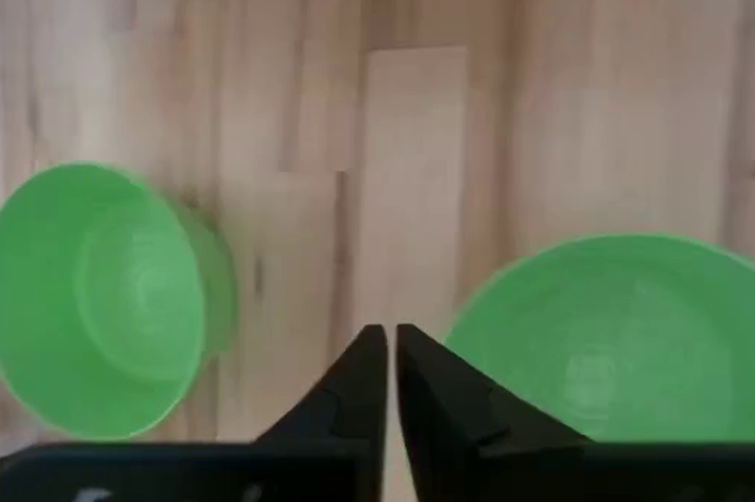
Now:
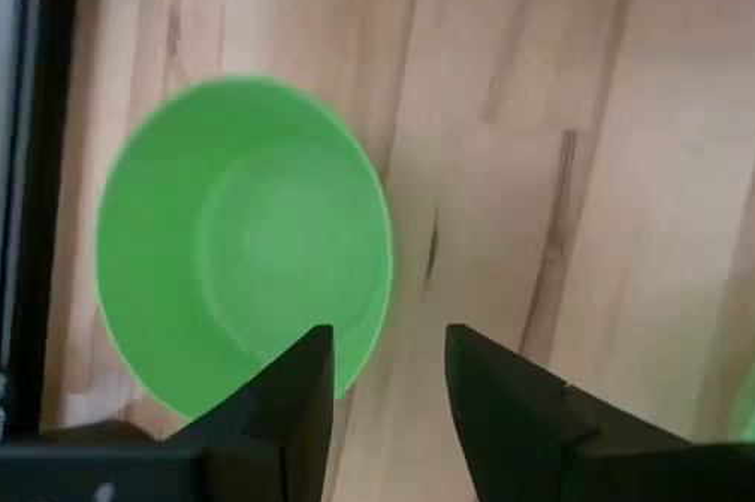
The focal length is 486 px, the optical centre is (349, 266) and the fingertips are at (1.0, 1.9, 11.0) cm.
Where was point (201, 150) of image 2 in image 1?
[64, 215]
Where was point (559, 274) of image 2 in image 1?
[348, 281]
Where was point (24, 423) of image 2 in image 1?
out of view
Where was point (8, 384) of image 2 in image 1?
out of view
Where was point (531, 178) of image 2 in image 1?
[319, 211]
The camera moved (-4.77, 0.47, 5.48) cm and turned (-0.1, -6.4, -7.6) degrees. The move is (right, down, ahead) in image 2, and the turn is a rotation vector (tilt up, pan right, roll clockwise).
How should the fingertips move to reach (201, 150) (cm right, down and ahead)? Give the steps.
In image 1: (64, 215)
Lens distortion: small
With the camera's turn undone = (64, 215) rotated by (0.1, 6.4, 7.6) degrees = (141, 185)
Parallax in x = 141 − 201 = -60 px
Pixels from centre = 141 − 349 = -208 px
Depth = (focal length × move right − pixels from centre × move ahead) / parallax = (486 × (-4.77) − (-208) × 5.48) / (-60) = (-2318.22 − (-1139.84)) / (-60) = -1178.38 / (-60) = 19.6 cm
Right of the camera = (x − centre x) × depth / focal length = (201 − 349) × 19.6 / 486 = -6.0 cm
Down from the camera = (y − centre y) × depth / focal length = (150 − 266) × 19.6 / 486 = -4.7 cm
Offset = (right, down, depth) − fingertips = (-6.0, -4.7, 19.6) − (1.0, 1.9, 11.0) = (-7.0, -6.6, 8.6) cm
Would closing now pinch that exact spot? no
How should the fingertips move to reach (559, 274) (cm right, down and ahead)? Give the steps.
In image 1: (348, 281)
Lens distortion: small
With the camera's turn undone = (348, 281) rotated by (0.1, 6.4, 7.6) degrees = (400, 284)
Parallax in x = 400 − 559 = -159 px
Pixels from centre = 400 − 349 = 51 px
Depth = (focal length × move right − pixels from centre × move ahead) / parallax = (486 × (-4.77) − 51 × 5.48) / (-159) = (-2318.22 − 279.48) / (-159) = -2597.7 / (-159) = 16.3 cm
Right of the camera = (x − centre x) × depth / focal length = (559 − 349) × 16.3 / 486 = 7.0 cm
Down from the camera = (y − centre y) × depth / focal length = (274 − 266) × 16.3 / 486 = 0.3 cm
Offset = (right, down, depth) − fingertips = (7.0, 0.3, 16.3) − (1.0, 1.9, 11.0) = (6.0, -1.6, 5.3) cm
Would closing now pinch that exact spot? no
